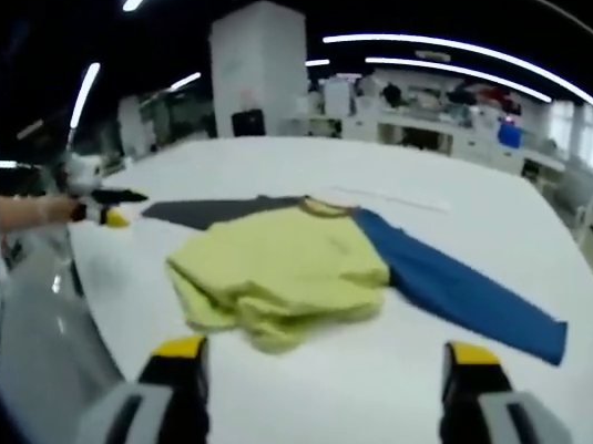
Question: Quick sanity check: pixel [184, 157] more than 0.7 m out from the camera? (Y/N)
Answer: Y

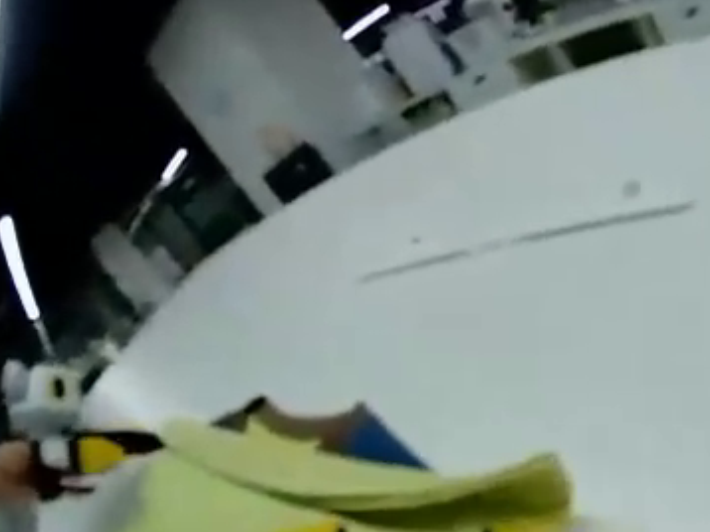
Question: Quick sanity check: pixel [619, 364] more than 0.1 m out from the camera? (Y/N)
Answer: Y

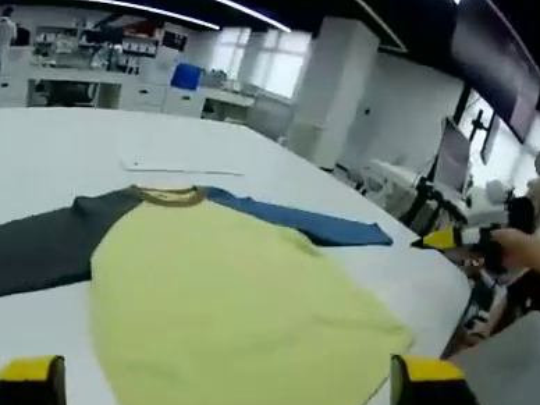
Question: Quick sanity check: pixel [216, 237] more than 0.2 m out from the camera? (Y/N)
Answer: Y

